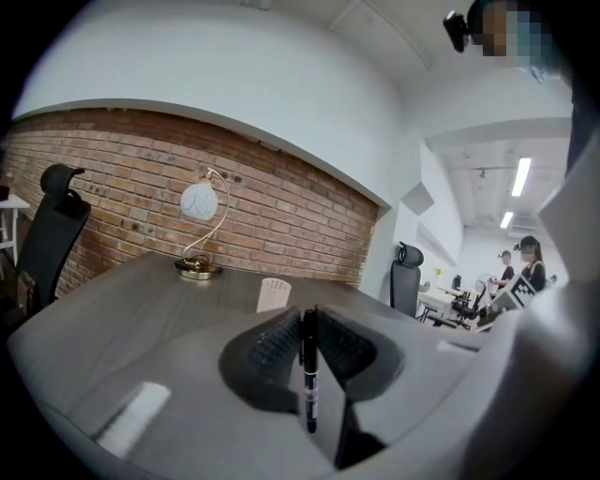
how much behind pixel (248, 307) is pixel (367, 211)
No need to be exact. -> 26 inches
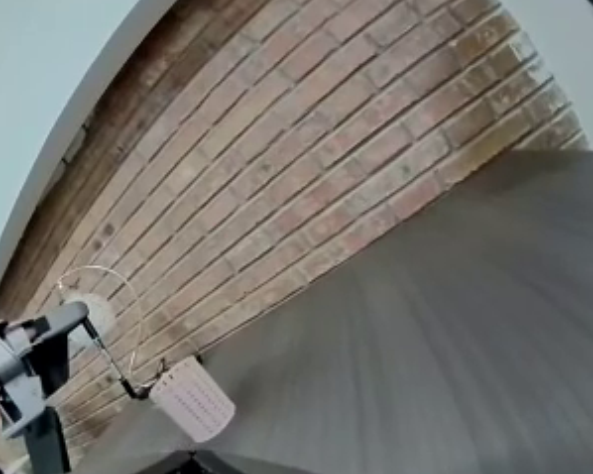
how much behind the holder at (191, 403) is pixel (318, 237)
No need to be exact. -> 14 inches
